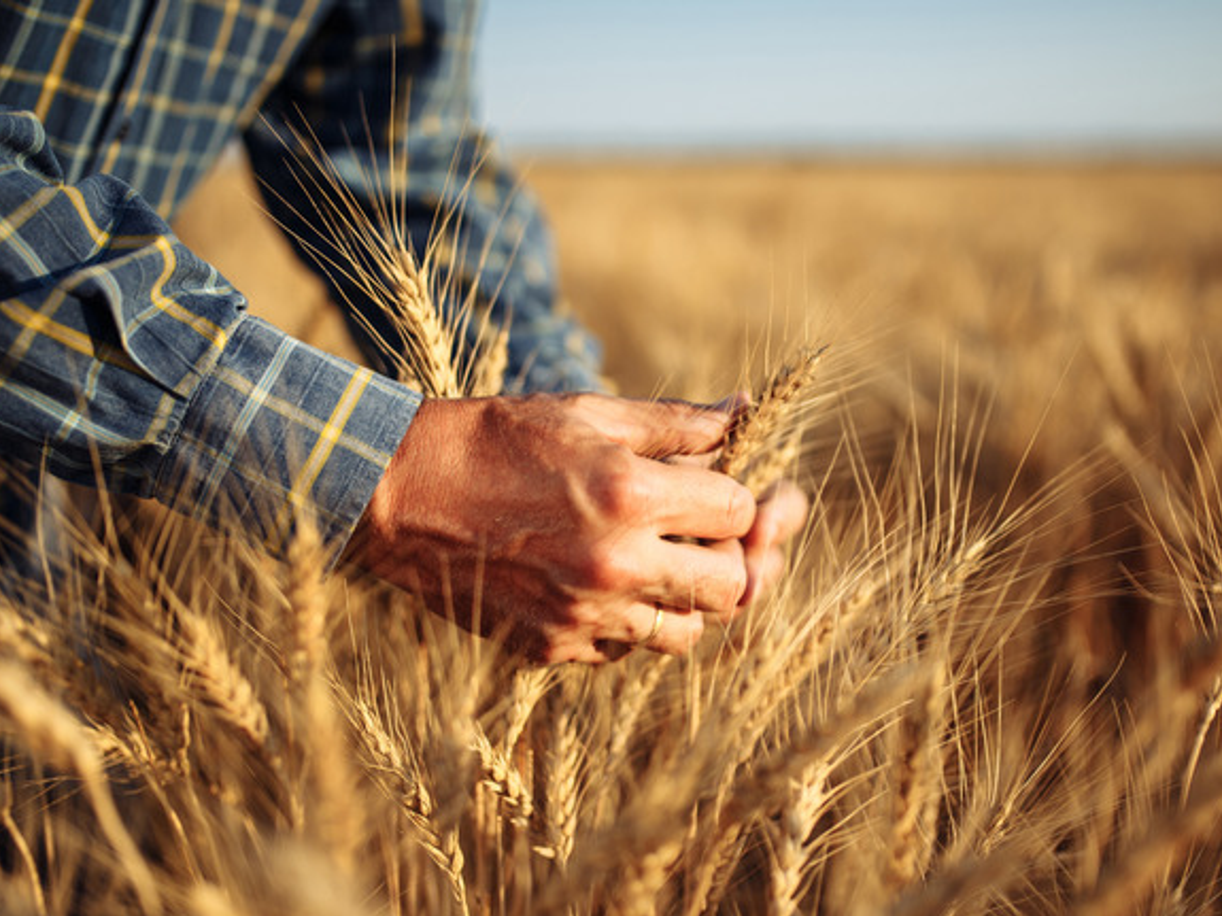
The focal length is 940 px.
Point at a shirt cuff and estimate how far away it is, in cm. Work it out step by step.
Location: (283, 440)
Opposite edges: (156, 481), (419, 396)
Apparent span = sqrt((419 - 156)^2 + (481 - 396)^2) = 276 px
Physical span: about 8.1 cm
Distance = focal length * physical span / apparent span = 940 * 8.1 / 276 = 27.6 cm
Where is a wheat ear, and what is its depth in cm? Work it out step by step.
Location: (766, 415)
Opposite edges: (721, 470), (821, 347)
Apparent span = sqrt((821 - 721)^2 + (470 - 347)^2) = 159 px
Physical span: about 4.9 cm
Distance = focal length * physical span / apparent span = 940 * 4.9 / 159 = 29.0 cm
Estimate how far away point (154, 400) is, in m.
0.267
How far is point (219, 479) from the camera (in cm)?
27.4
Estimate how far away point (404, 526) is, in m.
0.279
